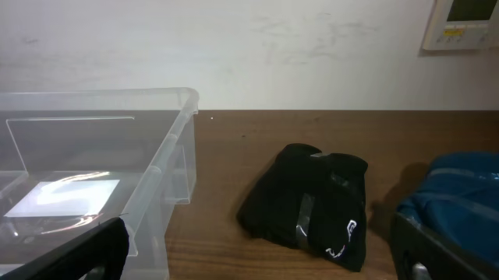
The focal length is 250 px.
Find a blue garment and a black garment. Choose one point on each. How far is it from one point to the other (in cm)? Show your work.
Blue garment: pixel (453, 204), depth ≈ 26.3 cm
Black garment: pixel (309, 178), depth ≈ 30.7 cm
Difference across the image ≈ 14.4 cm
Depth difference = 30.7 - 26.3 = 4.4 cm
Distance = √(difference across the image² + depth difference²) = √(14.4² + 4.4²) = 15.1 cm
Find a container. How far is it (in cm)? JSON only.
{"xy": [97, 152], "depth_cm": 39.5}
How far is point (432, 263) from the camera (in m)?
0.07
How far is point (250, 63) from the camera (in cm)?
58.1
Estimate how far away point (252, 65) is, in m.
0.58
